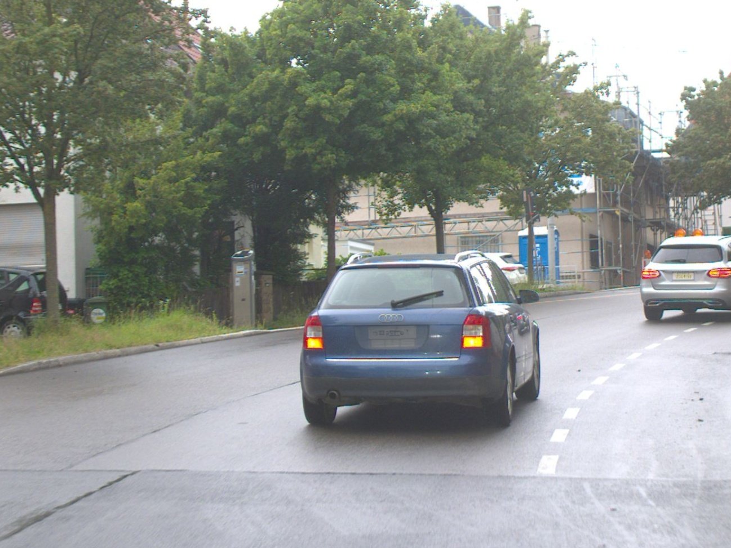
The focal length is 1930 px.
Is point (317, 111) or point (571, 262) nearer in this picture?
point (317, 111)

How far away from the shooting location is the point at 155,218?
3850 centimetres

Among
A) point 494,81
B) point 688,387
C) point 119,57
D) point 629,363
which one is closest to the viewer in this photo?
point 688,387

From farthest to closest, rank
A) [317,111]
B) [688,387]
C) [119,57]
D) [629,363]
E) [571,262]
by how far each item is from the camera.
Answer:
[571,262] > [317,111] > [119,57] > [629,363] > [688,387]

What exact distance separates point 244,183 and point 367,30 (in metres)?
4.14

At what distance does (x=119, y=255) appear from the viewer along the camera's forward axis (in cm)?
3905

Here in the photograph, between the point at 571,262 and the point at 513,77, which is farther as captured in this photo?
the point at 571,262

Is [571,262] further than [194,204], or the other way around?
[571,262]

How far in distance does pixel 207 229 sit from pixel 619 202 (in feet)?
94.1

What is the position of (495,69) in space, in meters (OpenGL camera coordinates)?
(3.10, 4.84, -46.01)

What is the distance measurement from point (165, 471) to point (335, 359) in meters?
2.61

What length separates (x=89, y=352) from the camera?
2634cm

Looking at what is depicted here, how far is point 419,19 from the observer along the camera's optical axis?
4050 centimetres

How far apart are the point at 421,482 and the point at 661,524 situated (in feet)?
7.08

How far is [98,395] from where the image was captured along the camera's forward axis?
64.5ft

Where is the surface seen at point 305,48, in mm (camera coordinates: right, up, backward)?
(-1233, 4573, -39336)

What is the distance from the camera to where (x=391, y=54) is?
38998 millimetres

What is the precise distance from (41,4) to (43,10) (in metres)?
0.66

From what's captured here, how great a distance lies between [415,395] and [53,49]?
43.5 feet

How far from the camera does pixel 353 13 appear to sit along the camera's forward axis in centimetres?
4003

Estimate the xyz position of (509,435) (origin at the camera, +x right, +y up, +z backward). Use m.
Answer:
(1.12, -1.25, -15.06)

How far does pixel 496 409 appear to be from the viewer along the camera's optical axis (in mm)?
15366

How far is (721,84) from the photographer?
68861 millimetres
